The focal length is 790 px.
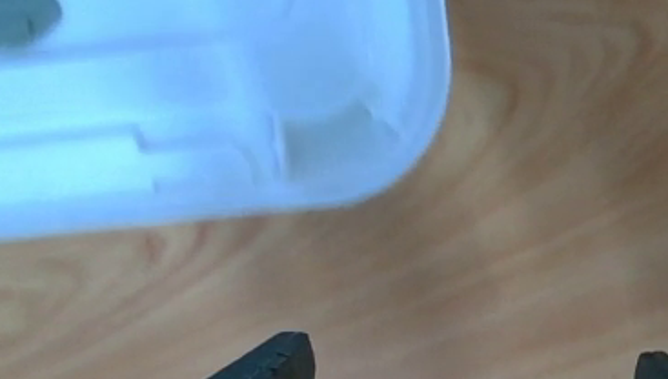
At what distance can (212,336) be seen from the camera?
0.223 metres

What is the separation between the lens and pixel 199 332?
223mm

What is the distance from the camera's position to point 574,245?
202mm

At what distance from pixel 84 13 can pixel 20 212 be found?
0.054m

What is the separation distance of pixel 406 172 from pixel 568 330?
6.2 centimetres

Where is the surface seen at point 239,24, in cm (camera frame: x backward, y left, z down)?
(-20.4, 2.2, -4.0)

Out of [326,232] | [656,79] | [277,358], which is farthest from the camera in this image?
[326,232]

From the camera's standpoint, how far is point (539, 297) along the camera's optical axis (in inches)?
8.10

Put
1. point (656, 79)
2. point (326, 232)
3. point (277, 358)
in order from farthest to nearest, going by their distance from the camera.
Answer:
point (326, 232), point (656, 79), point (277, 358)

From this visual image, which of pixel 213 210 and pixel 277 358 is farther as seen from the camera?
pixel 213 210

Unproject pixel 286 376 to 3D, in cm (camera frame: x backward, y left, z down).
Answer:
(-13.1, 0.7, 3.1)

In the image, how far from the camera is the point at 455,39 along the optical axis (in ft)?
0.657

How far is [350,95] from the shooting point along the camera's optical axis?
0.657ft

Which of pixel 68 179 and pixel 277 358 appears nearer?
pixel 277 358

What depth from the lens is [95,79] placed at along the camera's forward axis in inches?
8.37

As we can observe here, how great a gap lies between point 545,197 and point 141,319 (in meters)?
0.115

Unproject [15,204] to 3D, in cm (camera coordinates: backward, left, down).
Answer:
(-22.0, 8.1, 0.5)

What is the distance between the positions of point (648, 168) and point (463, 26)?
0.197ft

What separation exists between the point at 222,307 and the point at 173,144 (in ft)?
0.149

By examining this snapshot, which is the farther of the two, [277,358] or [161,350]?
[161,350]

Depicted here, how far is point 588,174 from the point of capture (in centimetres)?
19.9

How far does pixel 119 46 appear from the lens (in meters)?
0.211

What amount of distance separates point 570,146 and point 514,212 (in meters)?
0.023
